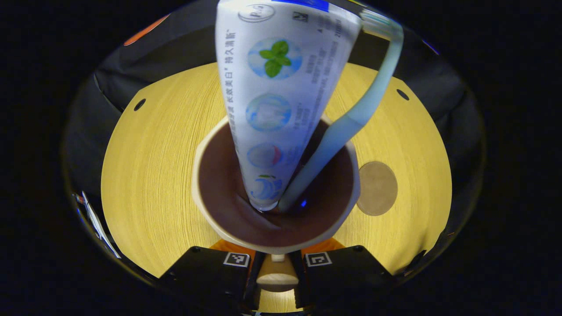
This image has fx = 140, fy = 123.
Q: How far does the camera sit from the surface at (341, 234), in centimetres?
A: 12.8 cm
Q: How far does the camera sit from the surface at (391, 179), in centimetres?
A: 14.7 cm
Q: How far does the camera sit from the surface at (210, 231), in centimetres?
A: 12.9 cm
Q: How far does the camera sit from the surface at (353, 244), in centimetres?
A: 12.3 cm
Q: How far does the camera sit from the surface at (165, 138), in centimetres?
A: 16.7 cm
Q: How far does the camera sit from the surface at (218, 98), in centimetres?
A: 19.3 cm
